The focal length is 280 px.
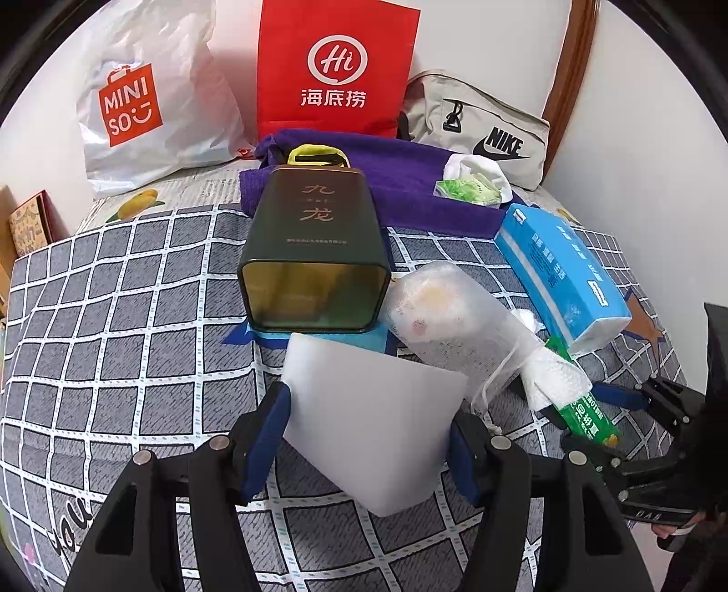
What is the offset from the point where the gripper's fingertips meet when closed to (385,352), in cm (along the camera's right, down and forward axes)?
(1.7, -1.1, 4.8)

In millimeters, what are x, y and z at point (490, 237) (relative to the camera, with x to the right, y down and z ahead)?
(149, -90, 286)

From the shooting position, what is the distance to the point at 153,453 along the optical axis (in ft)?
0.200

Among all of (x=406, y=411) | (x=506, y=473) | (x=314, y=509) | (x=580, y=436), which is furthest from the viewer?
(x=580, y=436)

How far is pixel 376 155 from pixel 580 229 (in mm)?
378

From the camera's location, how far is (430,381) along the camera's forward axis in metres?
0.089

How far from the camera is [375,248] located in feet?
0.480

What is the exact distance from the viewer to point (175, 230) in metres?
0.204

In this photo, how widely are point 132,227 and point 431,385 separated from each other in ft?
0.931

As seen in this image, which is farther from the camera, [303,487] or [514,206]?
[514,206]

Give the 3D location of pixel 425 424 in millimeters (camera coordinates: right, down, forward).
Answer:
(22, 36, 87)

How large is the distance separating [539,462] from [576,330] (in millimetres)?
170

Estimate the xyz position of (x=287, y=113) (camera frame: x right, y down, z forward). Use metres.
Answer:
(-0.107, -0.304, 0.328)

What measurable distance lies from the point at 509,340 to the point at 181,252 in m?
0.265

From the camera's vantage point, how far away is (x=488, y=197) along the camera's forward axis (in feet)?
0.960

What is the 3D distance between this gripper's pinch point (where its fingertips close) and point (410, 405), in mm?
48

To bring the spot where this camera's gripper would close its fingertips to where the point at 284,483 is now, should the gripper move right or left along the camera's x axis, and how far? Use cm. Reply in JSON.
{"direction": "left", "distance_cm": 3.6}

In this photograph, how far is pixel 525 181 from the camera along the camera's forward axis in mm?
451

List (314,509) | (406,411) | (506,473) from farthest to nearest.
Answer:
(314,509) → (406,411) → (506,473)

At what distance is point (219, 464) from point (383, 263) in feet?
0.382

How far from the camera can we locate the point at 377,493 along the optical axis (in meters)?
0.085

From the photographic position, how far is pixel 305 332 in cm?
18.0

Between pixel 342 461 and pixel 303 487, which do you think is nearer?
pixel 342 461

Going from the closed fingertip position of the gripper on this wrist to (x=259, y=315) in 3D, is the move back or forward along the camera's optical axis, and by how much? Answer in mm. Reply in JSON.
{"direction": "forward", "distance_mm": 34}

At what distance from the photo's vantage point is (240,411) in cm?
13.7

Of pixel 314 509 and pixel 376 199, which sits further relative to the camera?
pixel 376 199

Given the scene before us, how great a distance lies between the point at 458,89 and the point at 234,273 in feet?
1.560
